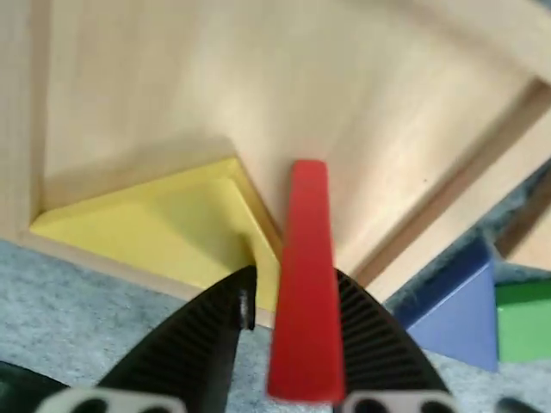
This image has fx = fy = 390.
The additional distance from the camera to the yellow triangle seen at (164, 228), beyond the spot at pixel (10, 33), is three centimetres.
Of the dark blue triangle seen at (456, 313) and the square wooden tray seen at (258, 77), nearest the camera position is the square wooden tray.
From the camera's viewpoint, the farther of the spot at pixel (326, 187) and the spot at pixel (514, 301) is the spot at pixel (514, 301).
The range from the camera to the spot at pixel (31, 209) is eleven centimetres.
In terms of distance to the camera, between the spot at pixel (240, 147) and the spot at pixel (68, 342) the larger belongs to the spot at pixel (68, 342).
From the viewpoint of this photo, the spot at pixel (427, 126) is nine centimetres away.
